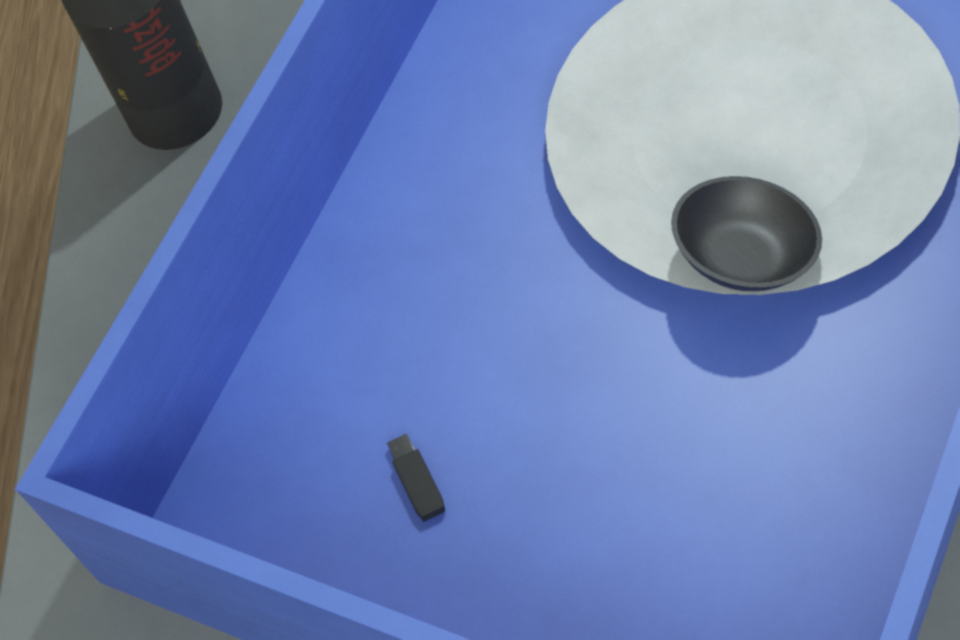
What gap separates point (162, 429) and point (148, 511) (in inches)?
1.85

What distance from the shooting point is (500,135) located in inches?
39.73

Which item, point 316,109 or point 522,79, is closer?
point 316,109

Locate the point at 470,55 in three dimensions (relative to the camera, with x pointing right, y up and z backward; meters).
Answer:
(-0.006, 0.160, -1.042)

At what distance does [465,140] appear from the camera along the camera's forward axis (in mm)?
1011

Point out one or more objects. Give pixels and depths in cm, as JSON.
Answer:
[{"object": "bowl", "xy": [746, 233], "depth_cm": 93.4}, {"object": "plate", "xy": [753, 113], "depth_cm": 98.7}]

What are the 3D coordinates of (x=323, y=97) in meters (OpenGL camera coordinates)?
(-0.087, 0.124, -0.959)

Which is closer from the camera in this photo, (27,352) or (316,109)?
(316,109)

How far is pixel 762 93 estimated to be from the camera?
0.993 meters

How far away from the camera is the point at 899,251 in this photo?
934 millimetres

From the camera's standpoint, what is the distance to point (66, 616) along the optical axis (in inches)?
35.37

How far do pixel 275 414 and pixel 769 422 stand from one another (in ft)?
0.870

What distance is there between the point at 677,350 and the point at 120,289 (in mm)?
324

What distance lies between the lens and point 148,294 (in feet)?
2.776

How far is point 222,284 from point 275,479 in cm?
10.7

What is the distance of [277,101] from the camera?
909 mm

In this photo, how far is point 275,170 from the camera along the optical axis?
0.930 meters

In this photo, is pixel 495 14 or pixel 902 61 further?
pixel 495 14
